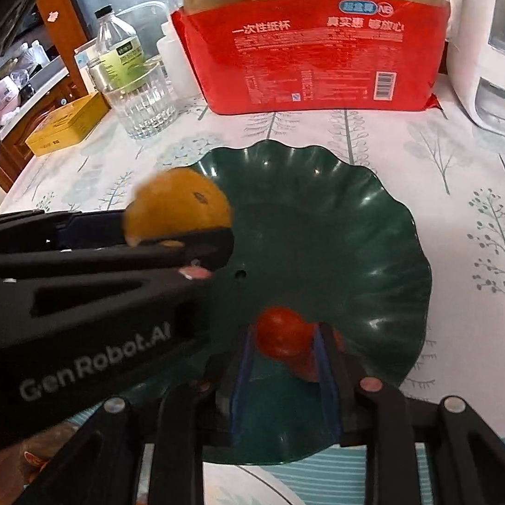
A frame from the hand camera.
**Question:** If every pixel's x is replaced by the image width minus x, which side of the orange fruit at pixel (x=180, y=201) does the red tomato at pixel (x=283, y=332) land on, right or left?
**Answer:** Left.

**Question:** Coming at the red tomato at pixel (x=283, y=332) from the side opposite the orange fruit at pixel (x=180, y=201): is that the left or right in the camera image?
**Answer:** Right.

